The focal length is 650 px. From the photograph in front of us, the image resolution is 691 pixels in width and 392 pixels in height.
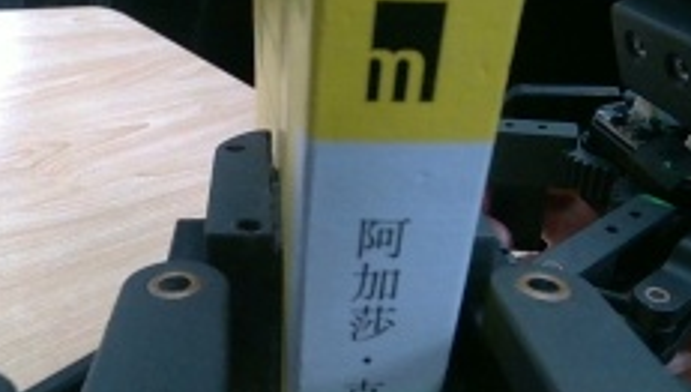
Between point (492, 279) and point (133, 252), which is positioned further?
point (133, 252)

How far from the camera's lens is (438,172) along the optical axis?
67 millimetres

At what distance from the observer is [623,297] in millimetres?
160

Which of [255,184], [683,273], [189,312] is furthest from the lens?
[683,273]

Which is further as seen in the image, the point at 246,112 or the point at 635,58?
the point at 246,112

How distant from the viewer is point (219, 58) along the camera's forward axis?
1593 mm

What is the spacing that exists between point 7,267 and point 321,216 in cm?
27.5

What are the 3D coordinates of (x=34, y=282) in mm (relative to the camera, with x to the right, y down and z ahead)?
(-146, 41, 290)

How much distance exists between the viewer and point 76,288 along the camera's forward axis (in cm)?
29.8

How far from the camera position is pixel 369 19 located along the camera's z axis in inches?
2.35

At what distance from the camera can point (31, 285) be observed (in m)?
0.289

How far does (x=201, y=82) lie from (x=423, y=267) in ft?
1.707

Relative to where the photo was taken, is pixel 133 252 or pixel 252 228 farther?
pixel 133 252

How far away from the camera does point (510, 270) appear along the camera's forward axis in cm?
8.3

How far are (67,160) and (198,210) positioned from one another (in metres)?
0.088

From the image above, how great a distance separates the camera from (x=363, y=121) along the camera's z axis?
6.4 cm

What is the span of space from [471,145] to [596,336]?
0.97 inches

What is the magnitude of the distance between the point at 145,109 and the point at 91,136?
0.067 m

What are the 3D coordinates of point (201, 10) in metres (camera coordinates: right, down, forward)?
(-0.357, -0.458, 1.576)

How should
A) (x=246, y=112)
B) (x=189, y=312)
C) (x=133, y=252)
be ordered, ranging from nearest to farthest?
(x=189, y=312)
(x=133, y=252)
(x=246, y=112)

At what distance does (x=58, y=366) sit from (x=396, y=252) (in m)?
0.232

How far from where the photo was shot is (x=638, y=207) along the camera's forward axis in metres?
0.179

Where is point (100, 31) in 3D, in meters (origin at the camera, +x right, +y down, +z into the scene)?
(-0.230, -0.154, 0.587)
